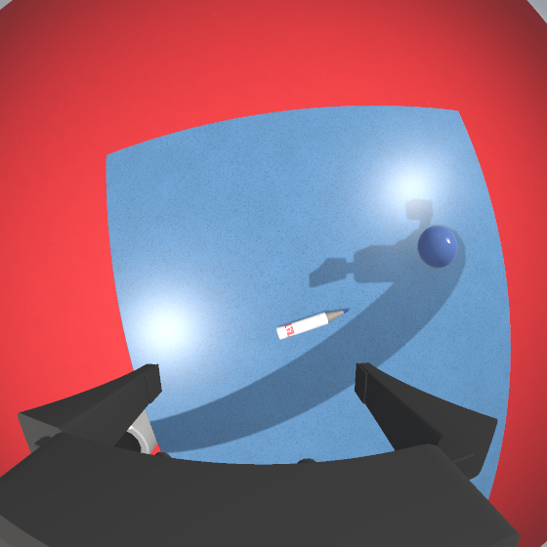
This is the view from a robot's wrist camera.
Seen from the camera, the point at 82,212 lies at a depth of 0.99 meters.
The marker at 308,323 lies at roughly 0.38 meters from the camera.
Between the point at 536,356 and the point at 426,378, the one more in the foreground is the point at 426,378.
Of the point at 174,21 and the ball at 437,246, the one nearer the lens is the ball at 437,246.
